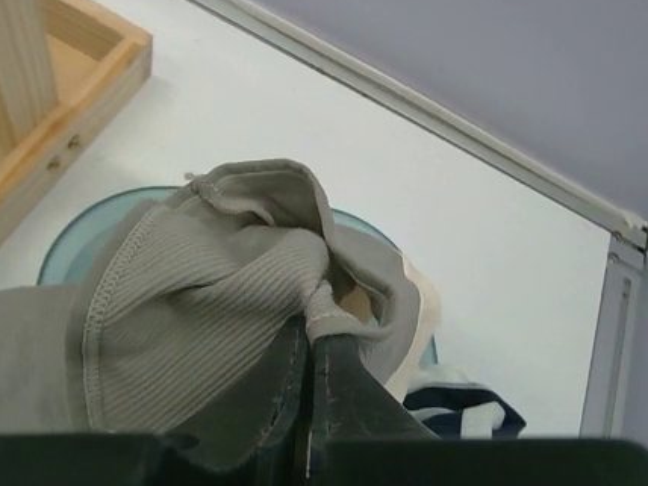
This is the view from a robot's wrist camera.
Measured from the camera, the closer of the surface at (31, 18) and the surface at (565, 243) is the surface at (31, 18).
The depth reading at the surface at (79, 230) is 0.35 meters.
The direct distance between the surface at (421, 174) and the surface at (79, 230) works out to 0.33 meters.
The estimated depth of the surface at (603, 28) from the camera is 0.49 meters.
